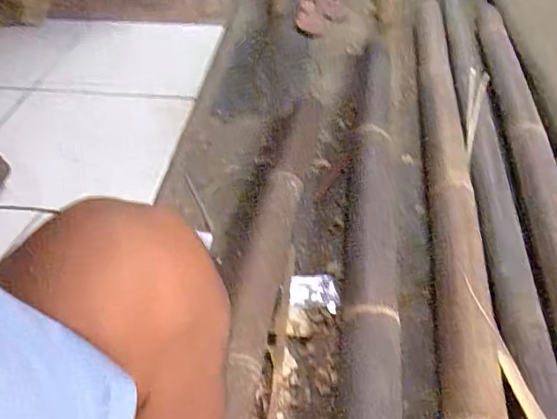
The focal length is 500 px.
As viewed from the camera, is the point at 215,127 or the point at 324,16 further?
the point at 324,16

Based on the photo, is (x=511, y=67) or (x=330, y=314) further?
(x=511, y=67)

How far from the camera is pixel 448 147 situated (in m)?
1.02

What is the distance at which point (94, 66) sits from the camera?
1.14m

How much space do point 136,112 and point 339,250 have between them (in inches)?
24.89

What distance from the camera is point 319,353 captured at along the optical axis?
2.402 feet

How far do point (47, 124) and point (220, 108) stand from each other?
0.42 meters

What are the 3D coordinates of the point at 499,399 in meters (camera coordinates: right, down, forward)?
(0.267, 0.230, 0.608)

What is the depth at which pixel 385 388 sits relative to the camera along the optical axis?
685 mm

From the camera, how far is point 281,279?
78.5cm

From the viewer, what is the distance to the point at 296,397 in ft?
2.25

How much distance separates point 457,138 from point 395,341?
0.49m

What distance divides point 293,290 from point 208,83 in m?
0.65

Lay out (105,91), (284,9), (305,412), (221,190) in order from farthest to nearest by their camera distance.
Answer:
1. (284,9)
2. (105,91)
3. (221,190)
4. (305,412)

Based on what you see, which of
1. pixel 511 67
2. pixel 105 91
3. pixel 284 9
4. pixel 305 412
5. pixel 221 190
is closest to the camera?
pixel 305 412

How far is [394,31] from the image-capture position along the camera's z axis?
1.70 meters

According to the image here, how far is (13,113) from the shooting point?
116.4cm

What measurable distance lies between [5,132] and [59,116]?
13.1 cm

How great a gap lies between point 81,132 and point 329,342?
83.1 centimetres

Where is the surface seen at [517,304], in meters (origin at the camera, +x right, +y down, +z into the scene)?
(0.340, 0.136, 0.714)

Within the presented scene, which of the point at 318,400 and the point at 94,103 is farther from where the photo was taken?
the point at 94,103

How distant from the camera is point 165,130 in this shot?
1.25 m

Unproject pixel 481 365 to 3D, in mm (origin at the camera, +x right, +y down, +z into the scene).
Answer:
(265, 204, 657)
